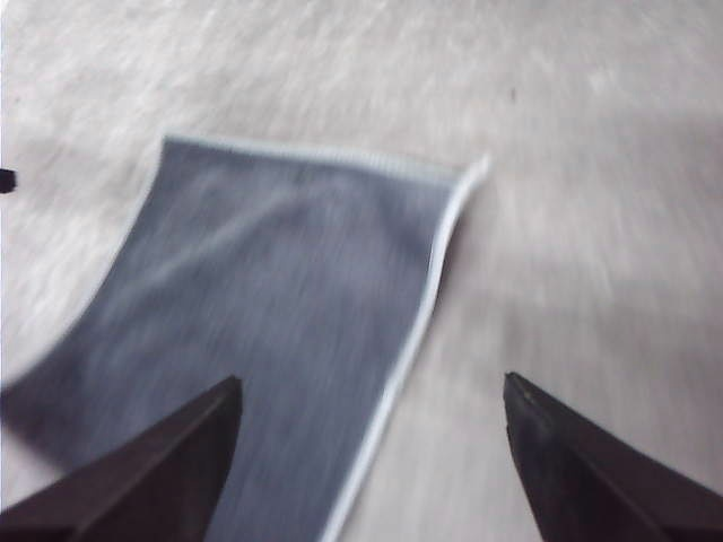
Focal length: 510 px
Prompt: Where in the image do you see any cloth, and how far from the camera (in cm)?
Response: x=272, y=306, 27.9 cm

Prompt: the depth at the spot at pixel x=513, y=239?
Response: 22.4 cm

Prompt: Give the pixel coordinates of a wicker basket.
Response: not in view

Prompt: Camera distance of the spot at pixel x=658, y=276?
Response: 19.1 cm

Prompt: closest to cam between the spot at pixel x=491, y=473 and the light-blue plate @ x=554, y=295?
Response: no light-blue plate in this image

